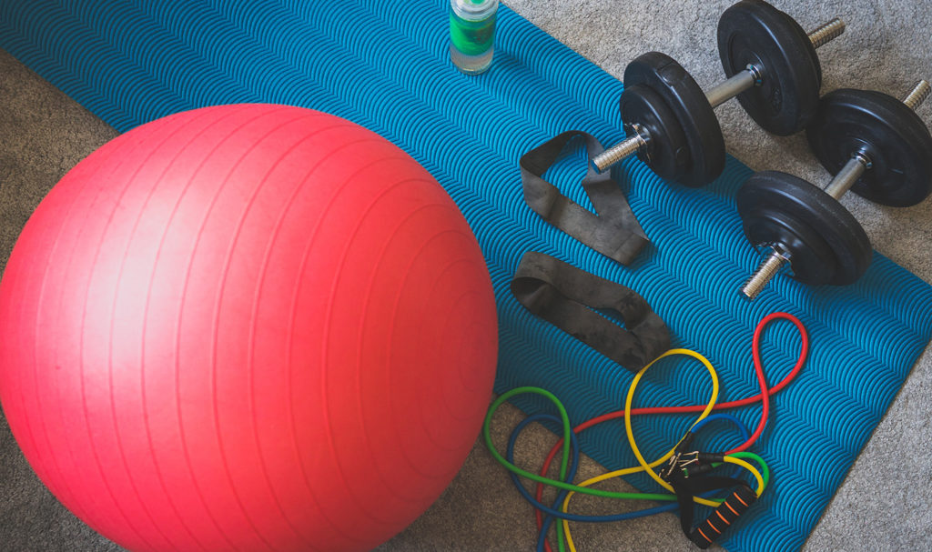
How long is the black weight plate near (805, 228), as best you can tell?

Measured end to end, the black weight plate near (805, 228) is approximately 0.19 meters.

